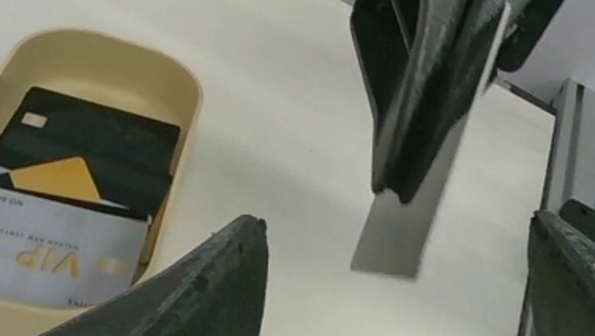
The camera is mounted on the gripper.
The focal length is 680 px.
**what's the real distance point (71, 131) to point (450, 106)**
284 millimeters

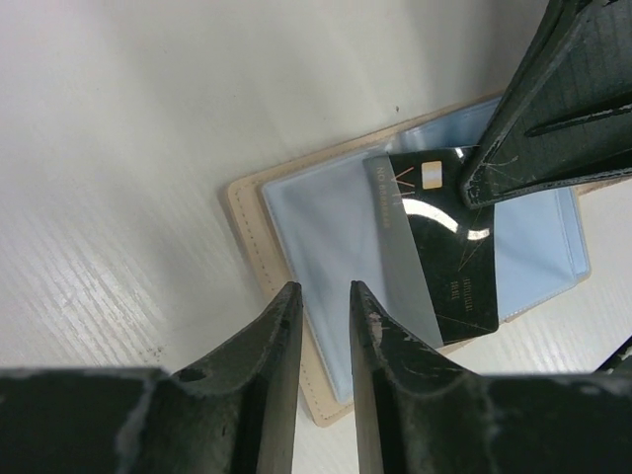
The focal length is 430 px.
**what's the real distance point (176, 323) to point (404, 182)**
104 millimeters

